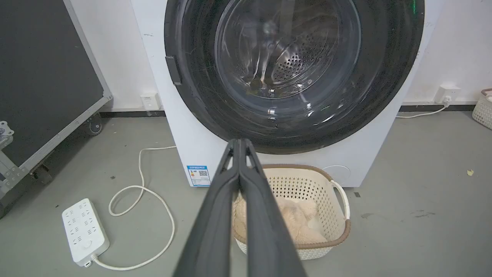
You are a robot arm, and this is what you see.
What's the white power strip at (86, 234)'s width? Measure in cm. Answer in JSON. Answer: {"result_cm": 10.5}
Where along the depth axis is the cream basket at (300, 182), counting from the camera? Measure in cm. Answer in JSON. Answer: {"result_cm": 60.9}
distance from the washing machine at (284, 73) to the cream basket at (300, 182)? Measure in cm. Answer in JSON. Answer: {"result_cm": 34.7}
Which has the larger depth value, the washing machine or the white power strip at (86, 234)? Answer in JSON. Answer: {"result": "white power strip"}
